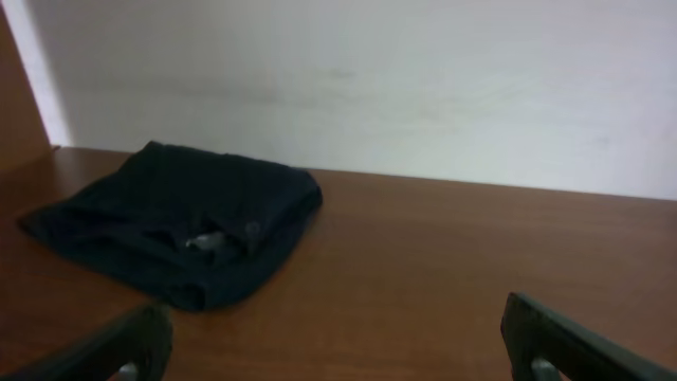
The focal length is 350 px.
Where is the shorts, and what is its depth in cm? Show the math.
Location: (180, 221)
Edge pixels: (57, 202), (293, 249)
Size in the image = √((293 - 57)² + (249 - 202)²) = 241 px
True size ≈ 29.3 cm
Depth = focal length · true size / size in the image = 350 · 29.3 / 241 = 42.6 cm
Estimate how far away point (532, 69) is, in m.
0.53
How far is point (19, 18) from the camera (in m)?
0.54
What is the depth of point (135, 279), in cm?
34.0
